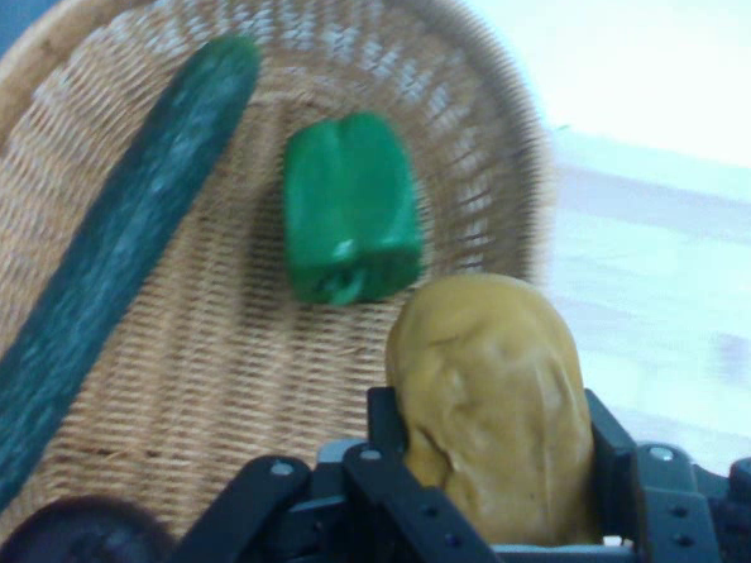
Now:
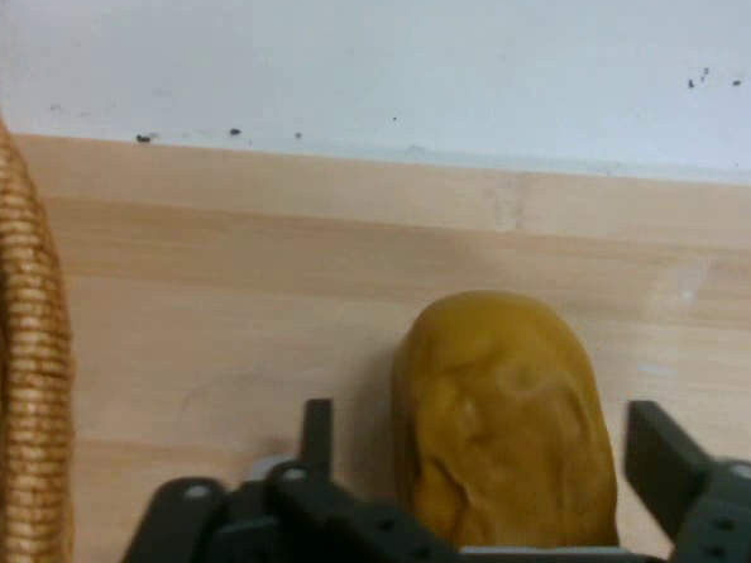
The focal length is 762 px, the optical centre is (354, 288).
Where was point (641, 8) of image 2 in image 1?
out of view
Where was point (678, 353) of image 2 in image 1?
out of view
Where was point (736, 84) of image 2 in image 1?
out of view
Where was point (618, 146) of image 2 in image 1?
out of view
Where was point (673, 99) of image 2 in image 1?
out of view
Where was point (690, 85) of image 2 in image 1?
out of view
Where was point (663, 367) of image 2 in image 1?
out of view
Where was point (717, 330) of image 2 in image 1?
out of view
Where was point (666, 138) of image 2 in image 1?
out of view
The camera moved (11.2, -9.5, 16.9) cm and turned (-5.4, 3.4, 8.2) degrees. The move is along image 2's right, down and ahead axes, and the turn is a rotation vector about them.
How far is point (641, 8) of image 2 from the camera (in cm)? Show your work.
In image 1: out of view, so can't triangulate
Estimated depth: about 25.4 cm
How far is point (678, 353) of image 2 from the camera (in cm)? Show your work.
In image 1: out of view, so can't triangulate
Estimated depth: about 23.3 cm
